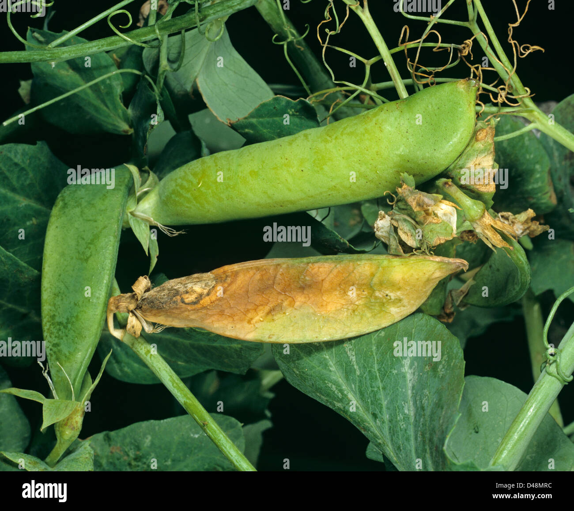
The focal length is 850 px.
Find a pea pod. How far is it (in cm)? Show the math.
Position in the image: (288, 297)
Edge pixels: (107, 312), (466, 266)
Span in pixels = √((466 - 107)² + (312 - 266)²) = 362 px
Physical span ≈ 6.9 cm
Distance = focal length · physical span / span in pixels = 850 · 6.9 / 362 = 16.2 cm
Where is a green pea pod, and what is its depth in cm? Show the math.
Position in the image: (321, 162)
Edge pixels: (134, 214), (473, 119)
Span in pixels = √((473 - 134)² + (214 - 119)²) = 352 px
Physical span ≈ 6.7 cm
Distance = focal length · physical span / span in pixels = 850 · 6.7 / 352 = 16.2 cm
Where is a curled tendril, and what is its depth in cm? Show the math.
Position in the image: (416, 63)
Edge pixels: (401, 33), (440, 71)
Span in pixels = √((440 - 401)² + (71 - 33)²) = 54 px
Physical span ≈ 1.1 cm
Distance = focal length · physical span / span in pixels = 850 · 1.1 / 54 = 17.3 cm
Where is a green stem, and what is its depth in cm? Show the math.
Position in the image: (187, 401)
Edge pixels: (128, 333), (248, 470)
Span in pixels = √((248 - 128)² + (470 - 333)²) = 182 px
Physical span ≈ 3.5 cm
Distance = focal length · physical span / span in pixels = 850 · 3.5 / 182 = 16.3 cm
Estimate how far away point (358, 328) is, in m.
0.162
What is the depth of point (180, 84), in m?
0.184
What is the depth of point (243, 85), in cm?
18.9
